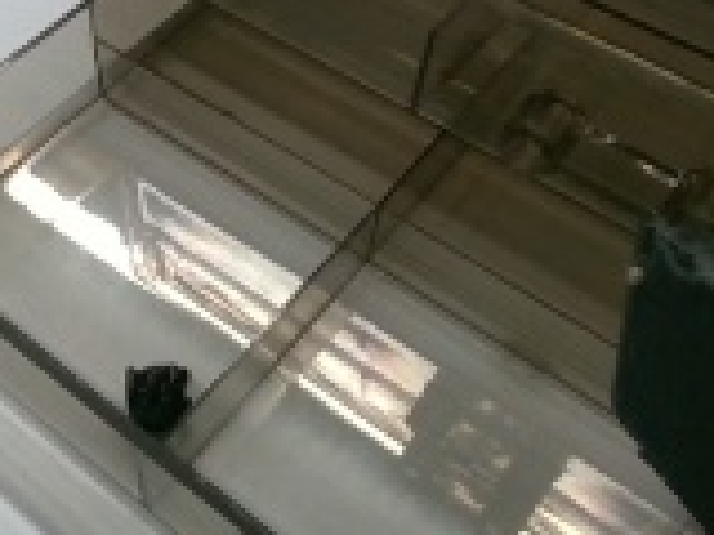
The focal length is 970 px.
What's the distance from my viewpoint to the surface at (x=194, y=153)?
~21.0 centimetres

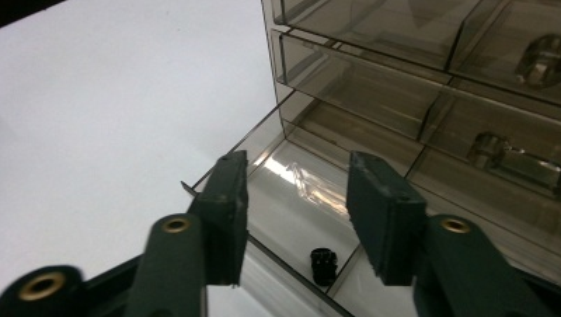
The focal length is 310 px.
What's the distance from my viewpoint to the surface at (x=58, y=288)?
~5.3 centimetres

